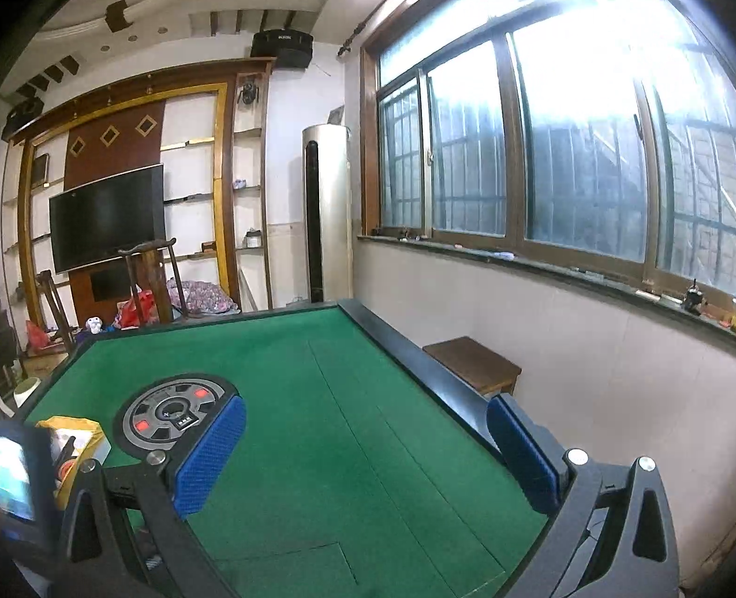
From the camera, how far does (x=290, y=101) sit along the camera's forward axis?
6.644 ft

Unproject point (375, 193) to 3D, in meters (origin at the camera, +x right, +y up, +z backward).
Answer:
(0.054, 0.812, -2.120)

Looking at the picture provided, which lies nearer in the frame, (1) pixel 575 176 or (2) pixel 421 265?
(1) pixel 575 176

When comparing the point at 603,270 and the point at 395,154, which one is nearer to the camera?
the point at 603,270

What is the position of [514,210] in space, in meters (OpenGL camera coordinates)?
(0.619, 0.378, -1.065)

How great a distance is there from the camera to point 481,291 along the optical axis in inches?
46.92

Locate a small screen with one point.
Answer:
(13, 481)

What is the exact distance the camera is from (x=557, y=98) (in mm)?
751

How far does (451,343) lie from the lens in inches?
49.33

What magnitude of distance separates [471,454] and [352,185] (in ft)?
7.236

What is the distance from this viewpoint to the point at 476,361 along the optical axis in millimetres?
1082

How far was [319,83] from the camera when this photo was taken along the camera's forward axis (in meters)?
2.075

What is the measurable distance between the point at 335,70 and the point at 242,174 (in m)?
1.367

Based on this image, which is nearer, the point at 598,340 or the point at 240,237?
the point at 598,340

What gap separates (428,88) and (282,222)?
1.546 meters

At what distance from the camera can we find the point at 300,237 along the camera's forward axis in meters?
2.372

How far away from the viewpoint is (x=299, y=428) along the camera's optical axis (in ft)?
1.137

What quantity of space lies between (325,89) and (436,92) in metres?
1.251

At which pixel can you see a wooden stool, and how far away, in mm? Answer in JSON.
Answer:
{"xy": [471, 364], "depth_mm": 1065}
